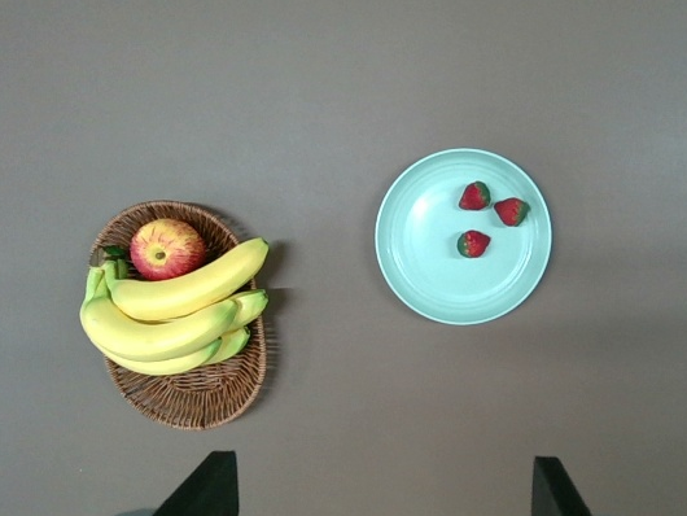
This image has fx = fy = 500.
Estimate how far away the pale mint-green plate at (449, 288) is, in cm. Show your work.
Actual size: about 20.0 cm
Opposite edges: (375, 237), (551, 237)
Size in the image = 551 - 375 = 176 px
Distance from the camera = focal length * actual size / size in the image = 500 * 20.0 / 176 = 56.8 cm
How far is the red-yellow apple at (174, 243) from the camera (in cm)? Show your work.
Actual size: about 7.5 cm
Opposite edges: (134, 264), (197, 232)
Size in the image = sqrt((197 - 134)^2 + (264 - 232)^2) = 71 px
Distance from the camera = focal length * actual size / size in the image = 500 * 7.5 / 71 = 52.8 cm
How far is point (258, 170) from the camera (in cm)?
59.4
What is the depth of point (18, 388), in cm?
66.0
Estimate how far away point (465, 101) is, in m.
0.567
